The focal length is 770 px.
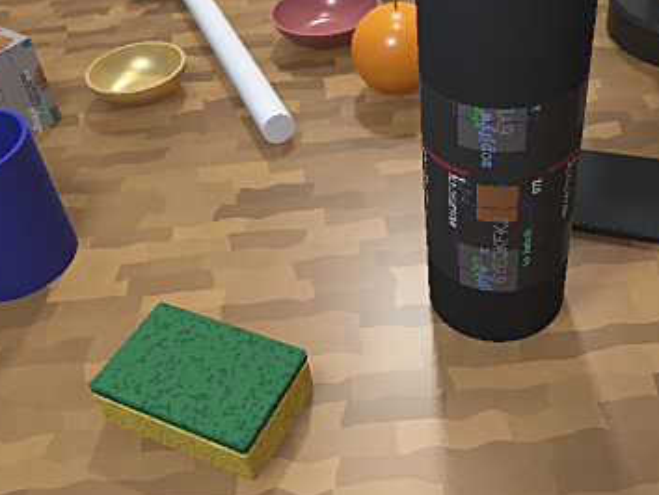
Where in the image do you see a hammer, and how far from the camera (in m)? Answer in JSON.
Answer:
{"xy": [218, 34], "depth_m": 0.656}

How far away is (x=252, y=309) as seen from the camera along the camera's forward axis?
45.5 cm

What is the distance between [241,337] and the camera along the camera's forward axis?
1.314ft

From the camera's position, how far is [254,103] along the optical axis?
0.576 m

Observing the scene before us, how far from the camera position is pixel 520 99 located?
31.0cm

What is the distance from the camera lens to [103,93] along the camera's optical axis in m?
0.604

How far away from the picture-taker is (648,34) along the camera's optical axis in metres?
0.575

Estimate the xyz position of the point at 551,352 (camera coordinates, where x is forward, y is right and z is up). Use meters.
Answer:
(0.408, 0.117, -0.055)

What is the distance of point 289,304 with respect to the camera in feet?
1.491

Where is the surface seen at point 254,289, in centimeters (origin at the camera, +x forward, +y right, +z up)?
(46.7, -4.5, -2.4)

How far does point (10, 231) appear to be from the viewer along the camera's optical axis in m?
0.454

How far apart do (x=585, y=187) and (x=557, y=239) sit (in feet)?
0.414

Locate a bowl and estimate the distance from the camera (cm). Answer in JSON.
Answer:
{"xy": [322, 13], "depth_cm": 70.0}
